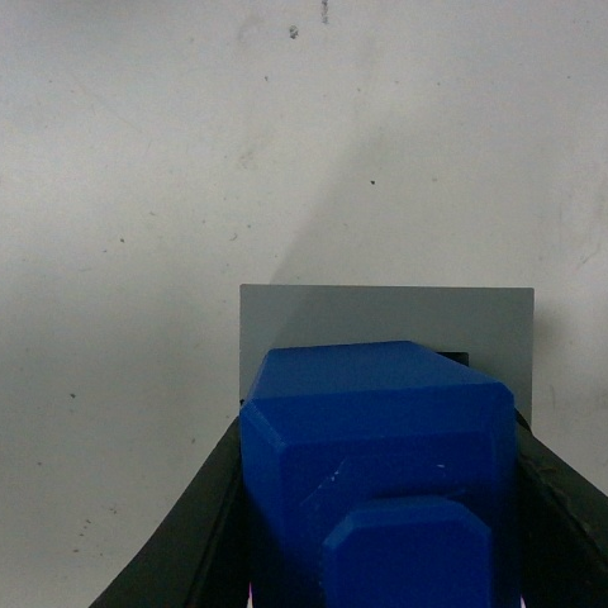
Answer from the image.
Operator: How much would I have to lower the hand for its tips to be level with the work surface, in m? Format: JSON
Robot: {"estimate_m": 0.130}
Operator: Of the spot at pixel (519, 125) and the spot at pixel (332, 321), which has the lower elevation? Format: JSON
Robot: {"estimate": "spot at pixel (519, 125)"}
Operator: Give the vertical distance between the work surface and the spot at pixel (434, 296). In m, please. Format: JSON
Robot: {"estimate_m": 0.081}
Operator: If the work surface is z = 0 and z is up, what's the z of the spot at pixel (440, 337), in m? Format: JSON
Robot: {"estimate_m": 0.080}
